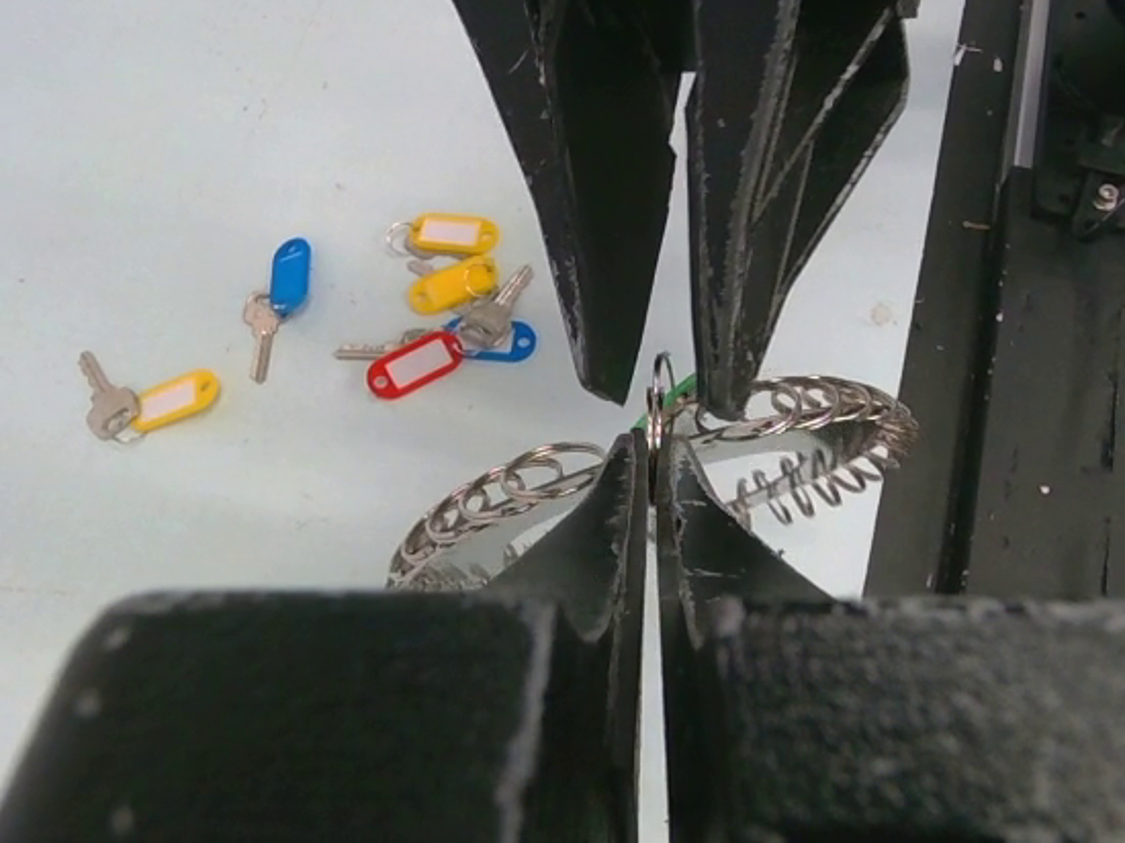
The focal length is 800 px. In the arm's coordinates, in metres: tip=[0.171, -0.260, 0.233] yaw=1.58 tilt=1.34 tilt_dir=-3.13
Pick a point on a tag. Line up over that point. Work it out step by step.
Tag: at (434, 357)
Spot straight below the gripper: (671, 624)
Error right in the image ≈ -0.116 m
Error up in the image ≈ 0.126 m
Image right, in the arm's axes = (cos(yaw), sin(yaw)) = (cos(1.58), sin(1.58)) = (-0.009, 1.000)
Image up, in the arm's axes = (-sin(yaw), cos(yaw)) = (-1.000, -0.009)
Move = error right × image right + error up × image up = -0.116 × (-0.009, 1.000) + 0.126 × (-1.000, -0.009) = (-0.125, -0.117) m
New position = tip + move = (0.171, -0.260) + (-0.125, -0.117) = (0.046, -0.377) m
Distance to move = √((-0.125)² + (-0.117)²) = 0.171 m
Lined up before the move (within 0.02 m)? 0.171 ≥ 0.02, so no
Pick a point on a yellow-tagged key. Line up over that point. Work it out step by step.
Yellow-tagged key: at (189, 393)
Spot straight below the gripper: (671, 624)
Error right in the image ≈ -0.235 m
Error up in the image ≈ 0.108 m
Image right, in the arm's axes = (cos(yaw), sin(yaw)) = (cos(1.58), sin(1.58)) = (-0.009, 1.000)
Image up, in the arm's axes = (-sin(yaw), cos(yaw)) = (-1.000, -0.009)
Move = error right × image right + error up × image up = -0.235 × (-0.009, 1.000) + 0.108 × (-1.000, -0.009) = (-0.106, -0.236) m
New position = tip + move = (0.171, -0.260) + (-0.106, -0.236) = (0.065, -0.496) m
Distance to move = √((-0.106)² + (-0.236)²) = 0.259 m
Lined up before the move (within 0.02 m)? 0.259 ≥ 0.02, so no
